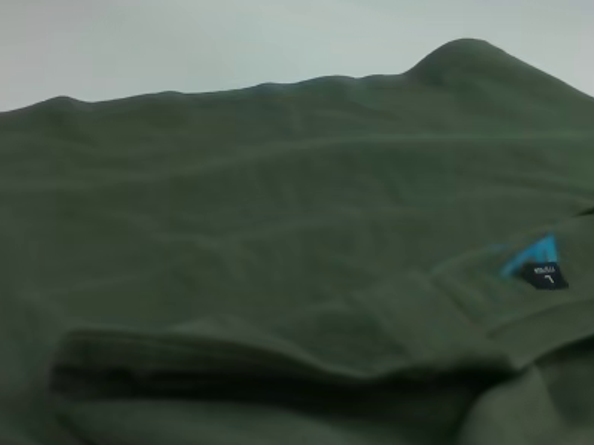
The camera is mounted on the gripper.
### Checking: how far is the spot at pixel (559, 27) from my camera right now?
826 mm.

### If I'm looking through this camera, how far away is the spot at pixel (142, 436)?
270 mm.

### Now find how far the spot at pixel (256, 244) is from the spot at pixel (283, 164).
95 mm.

### Quick one: depth of the spot at pixel (96, 279)?
363 mm.

### Between the spot at pixel (256, 244) and the spot at pixel (283, 164), what's closest to the camera?
The spot at pixel (256, 244).

### How far is the spot at pixel (548, 31) from where the picture was taken?
806 mm.

### If I'm looking through this camera, how far away is the spot at pixel (564, 40)?
782 mm.

### dist the spot at pixel (564, 40) to the spot at pixel (559, 27)?
49 mm.

